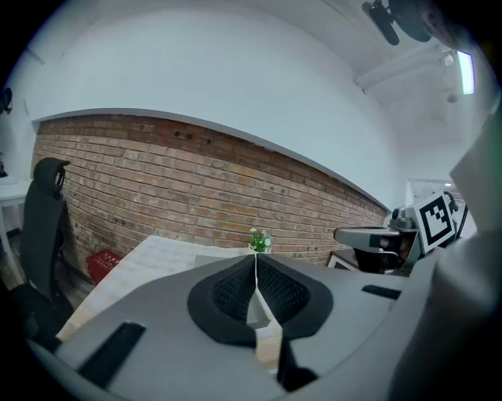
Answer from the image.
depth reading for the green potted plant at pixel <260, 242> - 63.3 centimeters
